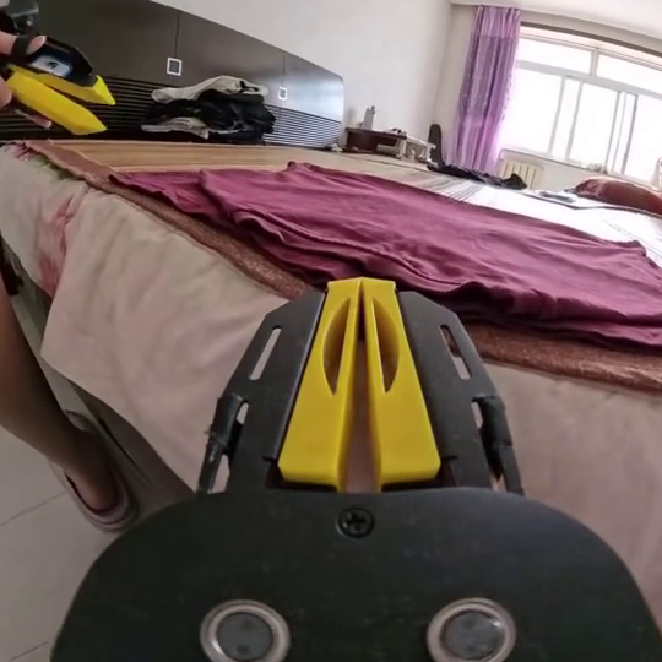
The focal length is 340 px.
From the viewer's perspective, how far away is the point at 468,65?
127.89 inches

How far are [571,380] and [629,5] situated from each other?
4708 millimetres

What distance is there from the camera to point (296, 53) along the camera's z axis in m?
1.694

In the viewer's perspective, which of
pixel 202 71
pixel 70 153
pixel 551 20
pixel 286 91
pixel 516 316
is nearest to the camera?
pixel 516 316

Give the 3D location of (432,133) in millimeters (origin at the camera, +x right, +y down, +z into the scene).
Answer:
(1339, -2569, 3895)

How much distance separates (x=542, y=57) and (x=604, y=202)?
3.582 metres

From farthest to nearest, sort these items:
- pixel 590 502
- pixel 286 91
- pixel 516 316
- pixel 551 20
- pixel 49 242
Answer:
pixel 551 20 → pixel 286 91 → pixel 49 242 → pixel 516 316 → pixel 590 502

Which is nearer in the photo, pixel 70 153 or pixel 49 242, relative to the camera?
pixel 49 242

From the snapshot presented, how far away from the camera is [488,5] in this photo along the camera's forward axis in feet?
8.932

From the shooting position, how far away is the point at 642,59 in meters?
2.191

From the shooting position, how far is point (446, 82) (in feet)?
11.599

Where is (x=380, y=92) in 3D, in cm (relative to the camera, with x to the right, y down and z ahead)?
(44.0, -216.9, 263.3)

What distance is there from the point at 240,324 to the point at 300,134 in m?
2.214

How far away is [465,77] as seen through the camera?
335.6cm

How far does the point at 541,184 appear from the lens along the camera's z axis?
3.533m

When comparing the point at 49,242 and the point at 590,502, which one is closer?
the point at 590,502

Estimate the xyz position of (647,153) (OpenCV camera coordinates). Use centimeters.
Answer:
(398.7, -194.9, 273.6)

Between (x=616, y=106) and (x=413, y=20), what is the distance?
2.825m

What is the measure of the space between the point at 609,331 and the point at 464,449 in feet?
0.507

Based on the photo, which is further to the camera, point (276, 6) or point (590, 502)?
point (276, 6)

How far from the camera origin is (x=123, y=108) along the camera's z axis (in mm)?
1037

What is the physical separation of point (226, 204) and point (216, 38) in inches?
65.07

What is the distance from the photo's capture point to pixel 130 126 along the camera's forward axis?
110.0 centimetres
